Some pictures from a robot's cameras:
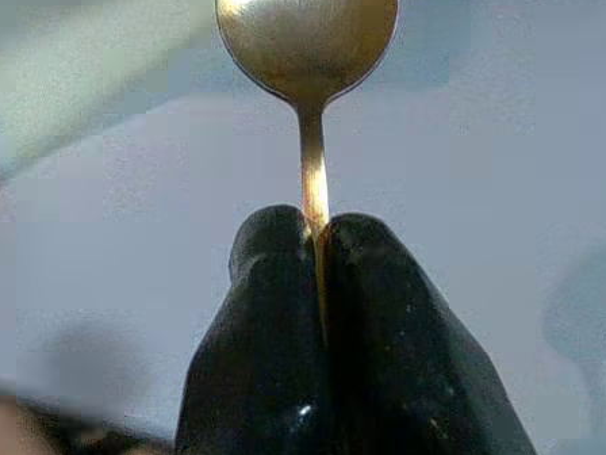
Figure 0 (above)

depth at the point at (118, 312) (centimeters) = 25.7
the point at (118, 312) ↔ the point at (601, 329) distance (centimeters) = 20.2
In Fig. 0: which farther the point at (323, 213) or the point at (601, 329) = point at (601, 329)
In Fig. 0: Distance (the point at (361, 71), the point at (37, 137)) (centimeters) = 37.9
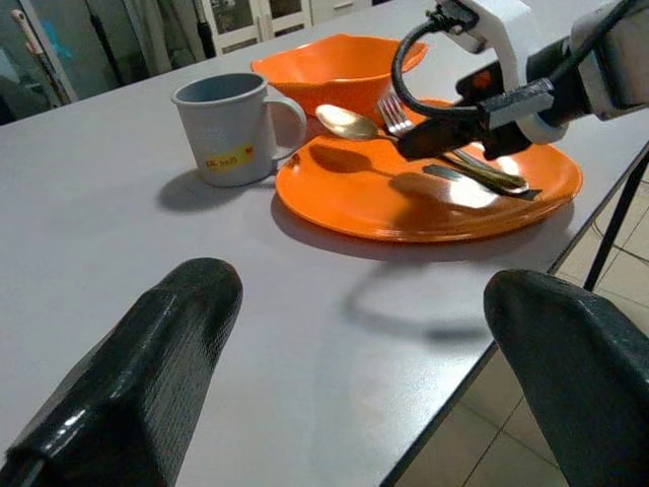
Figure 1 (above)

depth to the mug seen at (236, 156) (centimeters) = 34.6
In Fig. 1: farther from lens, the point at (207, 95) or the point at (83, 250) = point at (207, 95)
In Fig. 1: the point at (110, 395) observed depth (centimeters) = 5.5
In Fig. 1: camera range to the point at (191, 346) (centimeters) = 7.4
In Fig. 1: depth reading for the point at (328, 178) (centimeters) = 35.0
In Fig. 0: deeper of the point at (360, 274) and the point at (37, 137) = point at (37, 137)
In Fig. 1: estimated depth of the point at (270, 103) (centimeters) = 34.0
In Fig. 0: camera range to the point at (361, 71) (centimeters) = 11.5
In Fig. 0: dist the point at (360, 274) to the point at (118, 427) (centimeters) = 16.6
